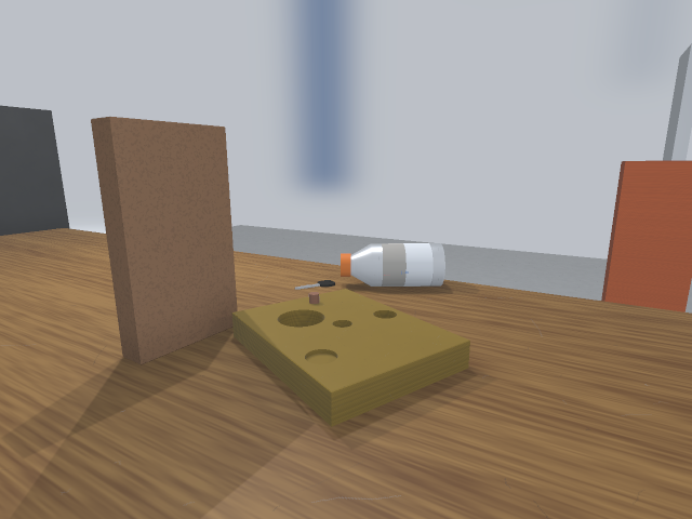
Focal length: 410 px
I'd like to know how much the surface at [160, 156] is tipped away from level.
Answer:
About 90 deg.
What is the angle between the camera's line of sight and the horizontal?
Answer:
About 13 deg.
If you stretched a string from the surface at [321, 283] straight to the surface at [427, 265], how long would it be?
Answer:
About 5 in.
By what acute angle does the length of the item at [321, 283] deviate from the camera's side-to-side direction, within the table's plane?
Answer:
About 28 deg.
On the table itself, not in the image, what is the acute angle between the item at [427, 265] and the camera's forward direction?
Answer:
About 90 deg.
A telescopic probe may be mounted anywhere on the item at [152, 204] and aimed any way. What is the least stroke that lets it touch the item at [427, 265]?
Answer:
About 6 in.
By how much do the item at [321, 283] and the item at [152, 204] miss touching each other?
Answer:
About 5 in.
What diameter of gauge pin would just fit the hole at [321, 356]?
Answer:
About 1 in.
